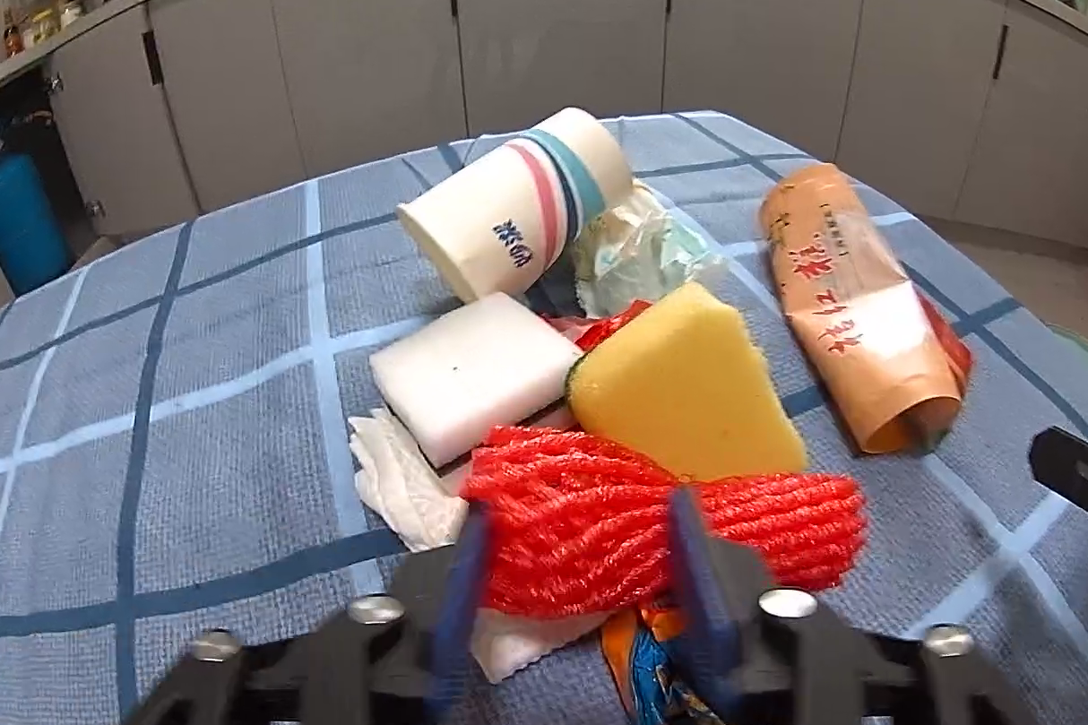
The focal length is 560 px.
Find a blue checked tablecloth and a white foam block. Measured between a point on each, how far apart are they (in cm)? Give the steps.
Blue checked tablecloth: pixel (133, 405), depth ≈ 21.5 cm
White foam block: pixel (474, 360), depth ≈ 17.2 cm
Offset in the image plane ≈ 19.2 cm
Depth offset = 21.5 − 17.2 = 4.3 cm
Total distance = √(offset in the image plane² + depth offset²) = √(19.2² + 4.3²) = 19.7 cm
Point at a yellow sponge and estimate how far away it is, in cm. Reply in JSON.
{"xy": [689, 378], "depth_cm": 14.2}
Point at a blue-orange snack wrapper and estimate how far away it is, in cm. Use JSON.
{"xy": [662, 674], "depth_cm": 11.8}
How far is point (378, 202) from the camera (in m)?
0.334
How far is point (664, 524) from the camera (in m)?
0.123
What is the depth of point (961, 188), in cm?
115.6
